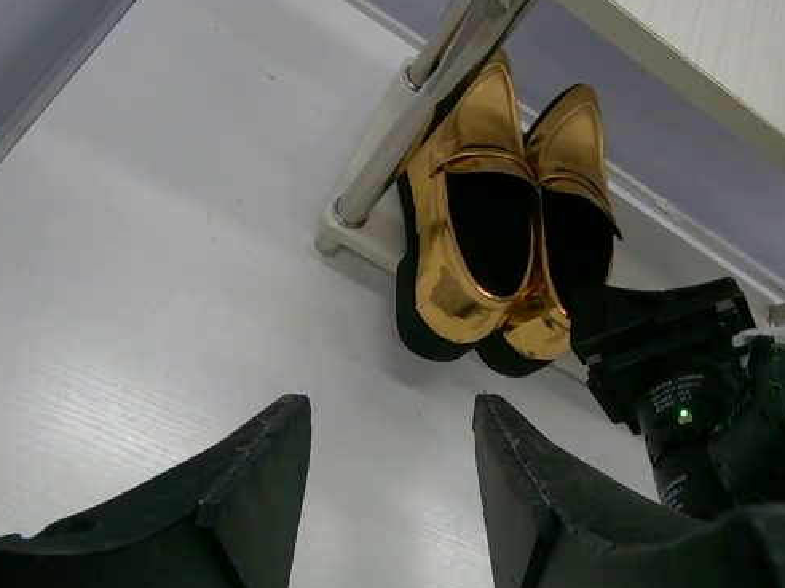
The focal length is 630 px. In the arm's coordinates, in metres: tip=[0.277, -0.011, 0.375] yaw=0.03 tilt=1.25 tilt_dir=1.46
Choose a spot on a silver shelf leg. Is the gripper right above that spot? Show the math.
Silver shelf leg: at (487, 7)
Spot straight below the gripper: (214, 504)
Offset right in the image ~ 0.064 m
Offset up in the image ~ 0.200 m
Image right, in the arm's axes = (cos(yaw), sin(yaw)) = (cos(0.03), sin(0.03)) = (1.000, 0.030)
Image up, in the arm's axes = (-sin(yaw), cos(yaw)) = (-0.030, 1.000)
Move = offset right * image right + offset up * image up = 0.064 * (1.000, 0.030) + 0.200 * (-0.030, 1.000) = (0.058, 0.202) m
Target = tip + move = (0.277, -0.011) + (0.058, 0.202) = (0.335, 0.191) m
Distance to move = sqrt(0.058**2 + 0.202**2) = 0.210 m
Lined up (within 0.02 m)? 0.210 >= 0.02, so no
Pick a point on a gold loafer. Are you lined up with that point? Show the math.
Gold loafer: at (466, 190)
Spot straight below the gripper: (214, 504)
Offset right in the image ~ 0.139 m
Offset up in the image ~ 0.215 m
Image right, in the arm's axes = (cos(yaw), sin(yaw)) = (cos(0.03), sin(0.03)) = (1.000, 0.030)
Image up, in the arm's axes = (-sin(yaw), cos(yaw)) = (-0.030, 1.000)
Move = offset right * image right + offset up * image up = 0.139 * (1.000, 0.030) + 0.215 * (-0.030, 1.000) = (0.133, 0.219) m
Target = tip + move = (0.277, -0.011) + (0.133, 0.219) = (0.410, 0.208) m
Distance to move = sqrt(0.133**2 + 0.219**2) = 0.256 m
Lined up (within 0.02 m)? 0.256 >= 0.02, so no
